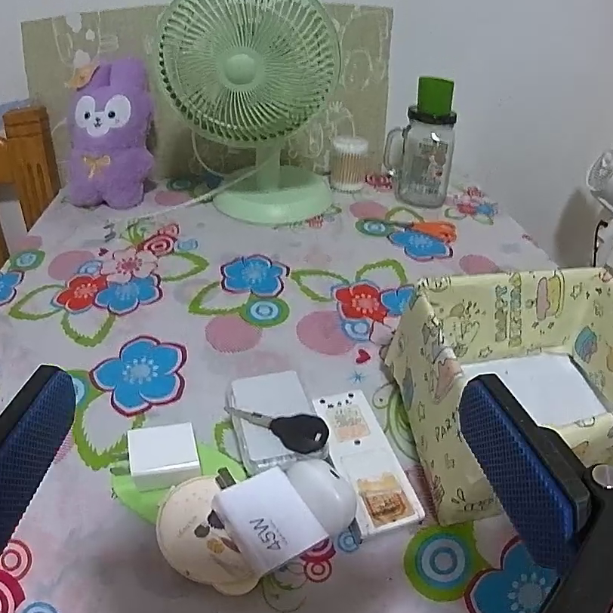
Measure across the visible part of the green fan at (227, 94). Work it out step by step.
Physical size ≈ 19.3 cm
Edge pixels: (164, 91), (326, 100)
Size in pixels = √((326 − 164)² + (100 − 91)²) = 162 px
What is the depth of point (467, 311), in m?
0.34
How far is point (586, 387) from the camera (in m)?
0.33
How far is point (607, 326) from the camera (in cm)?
31.5
